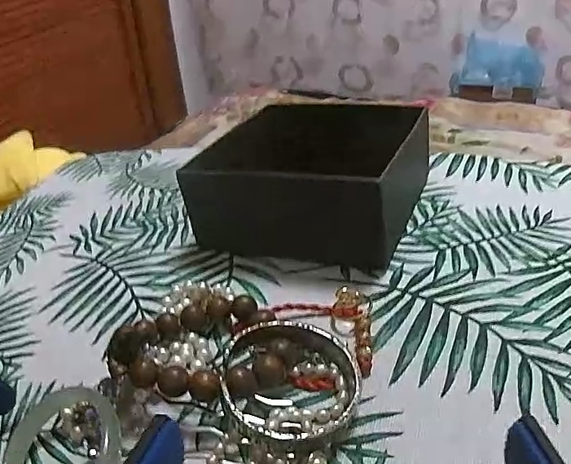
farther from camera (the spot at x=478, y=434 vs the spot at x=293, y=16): the spot at x=293, y=16
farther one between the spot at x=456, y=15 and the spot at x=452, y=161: the spot at x=456, y=15
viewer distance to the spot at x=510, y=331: 21.8 centimeters
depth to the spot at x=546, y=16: 171.7 centimeters
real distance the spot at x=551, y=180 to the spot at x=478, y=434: 24.2 centimeters
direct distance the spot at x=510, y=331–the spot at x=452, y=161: 19.9 centimeters
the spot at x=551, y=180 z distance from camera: 34.2 centimeters
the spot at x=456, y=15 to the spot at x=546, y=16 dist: 37.5 centimeters
